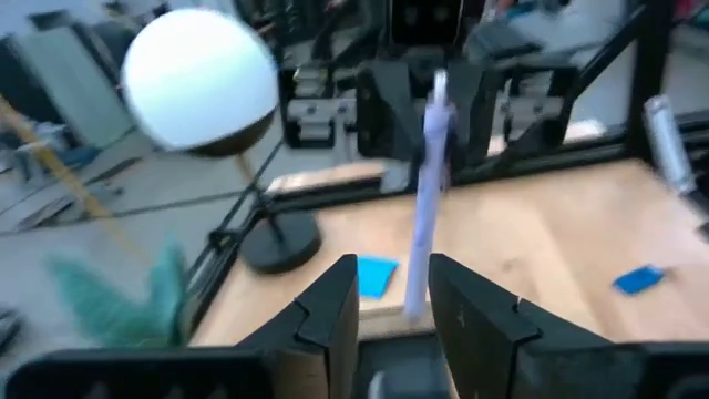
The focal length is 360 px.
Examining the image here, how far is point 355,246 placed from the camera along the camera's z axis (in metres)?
0.616

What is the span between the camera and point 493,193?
63.7 cm

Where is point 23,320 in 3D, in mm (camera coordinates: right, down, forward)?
(-2062, 725, 2195)

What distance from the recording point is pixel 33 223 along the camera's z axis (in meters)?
3.505

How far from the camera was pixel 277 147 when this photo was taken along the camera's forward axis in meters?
3.637

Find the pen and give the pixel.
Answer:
(424, 190)

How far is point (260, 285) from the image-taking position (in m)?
0.596

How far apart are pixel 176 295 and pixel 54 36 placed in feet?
19.508

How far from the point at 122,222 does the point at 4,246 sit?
1200 millimetres

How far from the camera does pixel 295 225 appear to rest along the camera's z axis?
0.671 metres

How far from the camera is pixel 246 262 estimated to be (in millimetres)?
618

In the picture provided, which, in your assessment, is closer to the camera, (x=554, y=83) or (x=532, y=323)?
(x=532, y=323)

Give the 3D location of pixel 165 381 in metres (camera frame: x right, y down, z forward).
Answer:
(-0.019, 0.017, 0.034)

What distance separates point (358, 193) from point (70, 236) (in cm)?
346.1

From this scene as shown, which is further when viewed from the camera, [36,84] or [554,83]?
[36,84]

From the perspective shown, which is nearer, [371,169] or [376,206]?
[376,206]

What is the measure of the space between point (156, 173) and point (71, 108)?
1.782m

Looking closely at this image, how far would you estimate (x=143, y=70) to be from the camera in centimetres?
43.4
